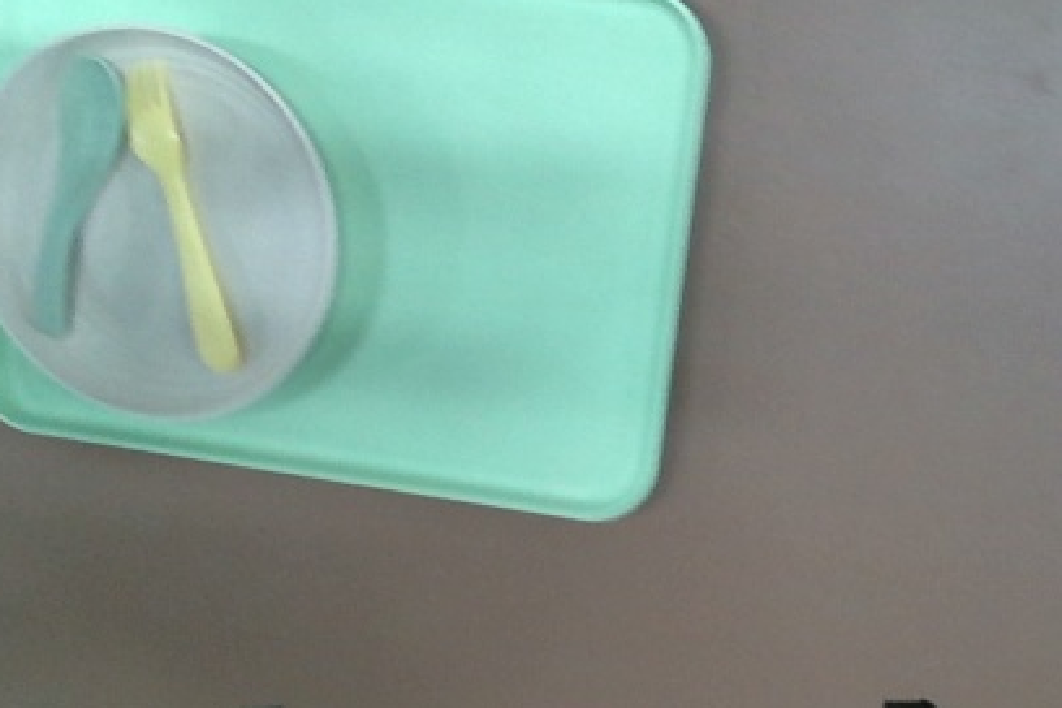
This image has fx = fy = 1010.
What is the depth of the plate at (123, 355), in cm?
51.5
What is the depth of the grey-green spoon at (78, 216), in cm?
52.7
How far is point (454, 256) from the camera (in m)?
0.51
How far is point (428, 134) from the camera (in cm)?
49.8
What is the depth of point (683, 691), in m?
0.55
